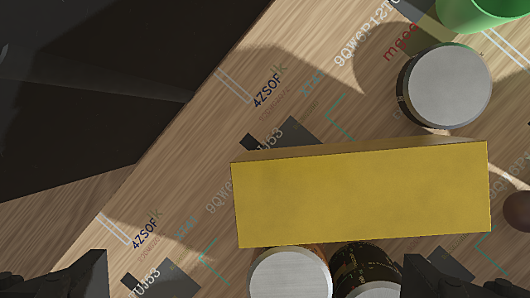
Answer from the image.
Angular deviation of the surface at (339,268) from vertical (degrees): 0
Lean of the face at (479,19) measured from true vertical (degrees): 3
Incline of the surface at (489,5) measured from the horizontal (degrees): 0
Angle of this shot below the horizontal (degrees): 84
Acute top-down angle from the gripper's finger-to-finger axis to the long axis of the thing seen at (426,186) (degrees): 7
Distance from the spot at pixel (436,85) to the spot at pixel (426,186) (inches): 4.7
